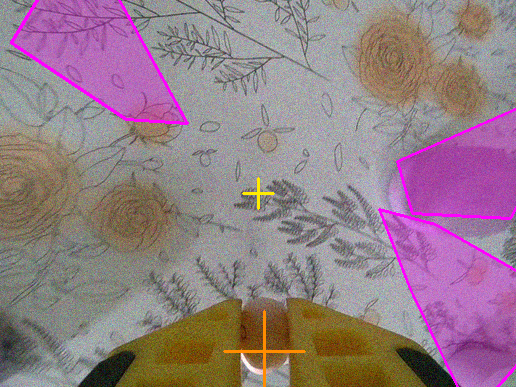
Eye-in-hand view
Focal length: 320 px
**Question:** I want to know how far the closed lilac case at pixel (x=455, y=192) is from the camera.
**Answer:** Relative to the camera, the closed lilac case at pixel (x=455, y=192) sits at a depth of 13.4cm.

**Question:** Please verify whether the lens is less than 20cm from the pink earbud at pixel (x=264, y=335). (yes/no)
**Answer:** Yes.

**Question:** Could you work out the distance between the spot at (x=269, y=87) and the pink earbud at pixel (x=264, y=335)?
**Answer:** The spot at (x=269, y=87) and the pink earbud at pixel (x=264, y=335) are 10.1cm apart.

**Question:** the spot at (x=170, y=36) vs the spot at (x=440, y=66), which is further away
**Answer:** Of the spot at (x=170, y=36) and the spot at (x=440, y=66), the one with the larger depth is the spot at (x=440, y=66).

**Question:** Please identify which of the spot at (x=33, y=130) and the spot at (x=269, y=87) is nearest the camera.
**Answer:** In the comparison between the spot at (x=33, y=130) and the spot at (x=269, y=87), the closer to the camera is the spot at (x=33, y=130).

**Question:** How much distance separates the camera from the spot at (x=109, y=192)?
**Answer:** By my estimate, the spot at (x=109, y=192) is 12.6cm from the camera.

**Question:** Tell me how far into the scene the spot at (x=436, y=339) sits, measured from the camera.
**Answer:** The spot at (x=436, y=339) sits 16.5cm from the camera.

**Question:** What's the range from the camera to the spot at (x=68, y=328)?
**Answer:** From where the picture was taken, the spot at (x=68, y=328) is about 12.3cm away.

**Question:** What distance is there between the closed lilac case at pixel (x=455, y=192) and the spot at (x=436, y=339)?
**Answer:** The estimated distance from the spot at (x=436, y=339) to the closed lilac case at pixel (x=455, y=192) is 8.4cm.

